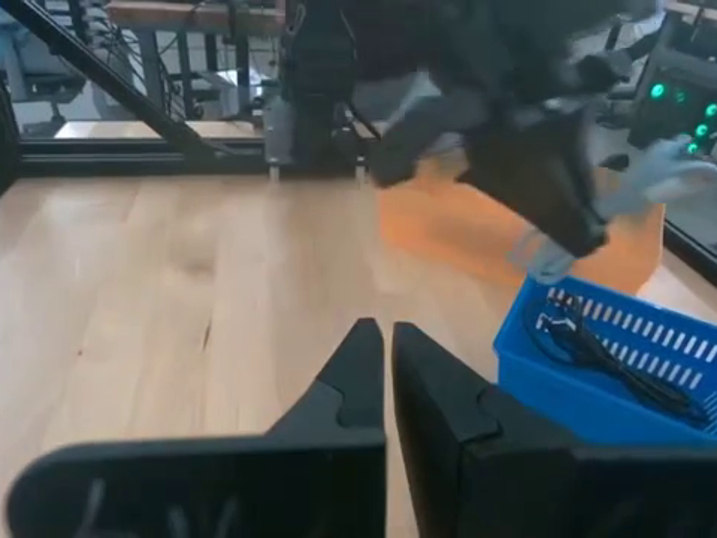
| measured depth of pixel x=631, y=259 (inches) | 15.8 |
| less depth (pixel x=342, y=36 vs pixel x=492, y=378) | pixel x=492, y=378 |
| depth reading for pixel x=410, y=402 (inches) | 3.4 |
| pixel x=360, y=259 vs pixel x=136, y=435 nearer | pixel x=136, y=435 |
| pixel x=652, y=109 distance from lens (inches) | 123.5 |
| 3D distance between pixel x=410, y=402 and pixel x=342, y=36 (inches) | 20.6 |
